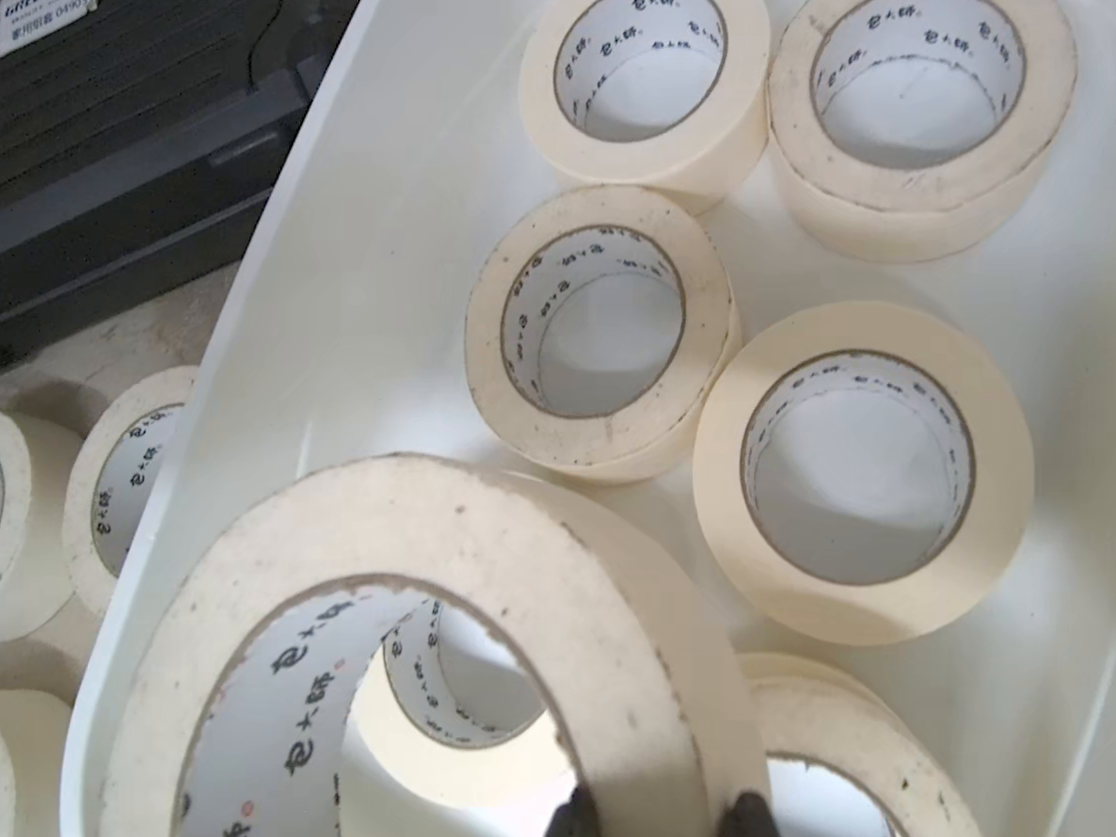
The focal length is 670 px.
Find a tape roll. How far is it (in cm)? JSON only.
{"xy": [930, 4], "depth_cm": 28.1}
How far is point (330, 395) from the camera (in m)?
0.292
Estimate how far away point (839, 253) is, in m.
0.294
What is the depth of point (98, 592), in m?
0.309
